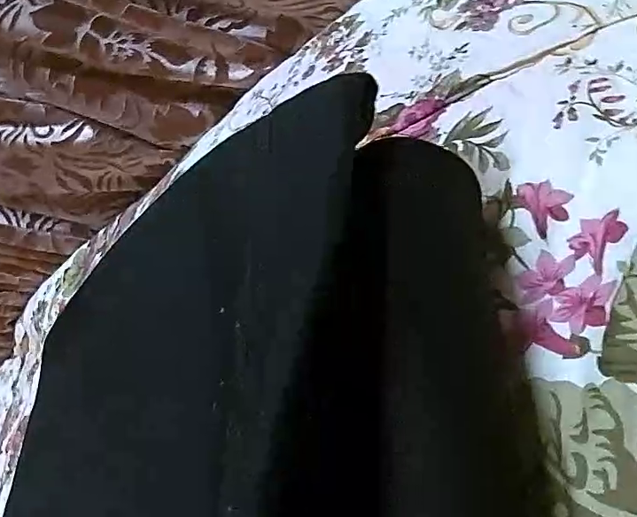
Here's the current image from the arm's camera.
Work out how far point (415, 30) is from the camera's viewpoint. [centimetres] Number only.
33.5
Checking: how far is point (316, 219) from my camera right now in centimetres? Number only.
14.3
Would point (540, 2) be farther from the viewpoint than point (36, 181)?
no
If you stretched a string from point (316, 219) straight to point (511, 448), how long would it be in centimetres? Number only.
7.5
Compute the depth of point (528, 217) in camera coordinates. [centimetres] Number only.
17.1
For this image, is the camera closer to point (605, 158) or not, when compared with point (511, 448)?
no
